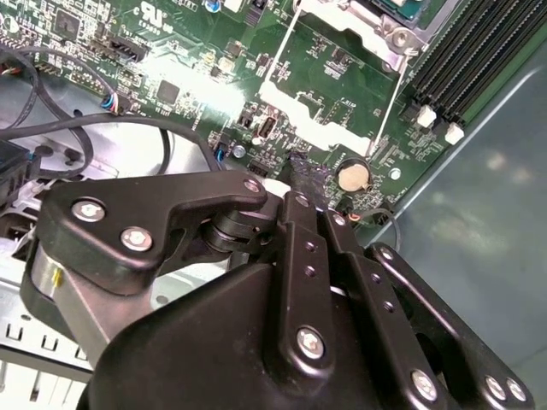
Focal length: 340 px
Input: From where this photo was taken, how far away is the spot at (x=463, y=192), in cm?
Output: About 18.5 cm
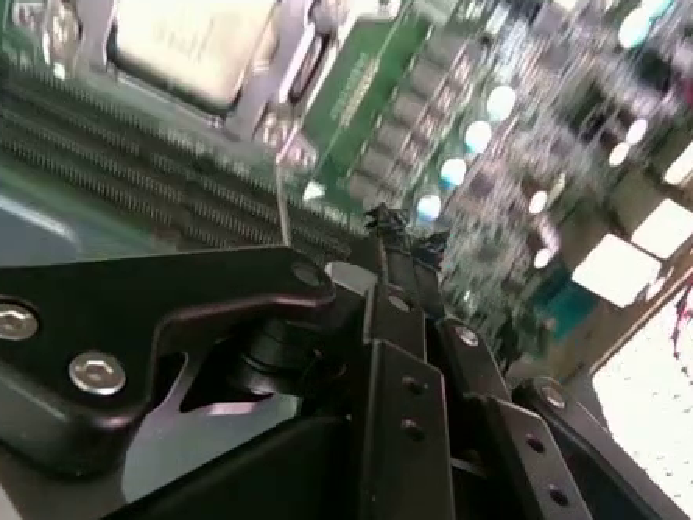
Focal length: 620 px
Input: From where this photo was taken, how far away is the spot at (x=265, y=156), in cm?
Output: About 21.1 cm
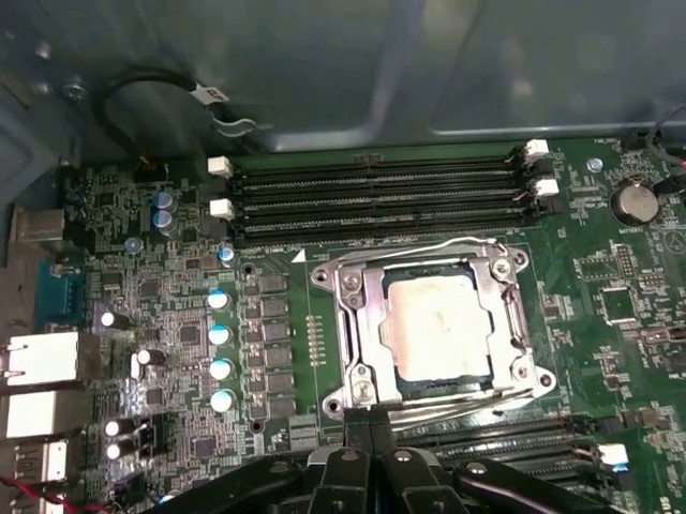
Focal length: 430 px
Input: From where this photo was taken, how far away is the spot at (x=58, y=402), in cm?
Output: About 14.6 cm
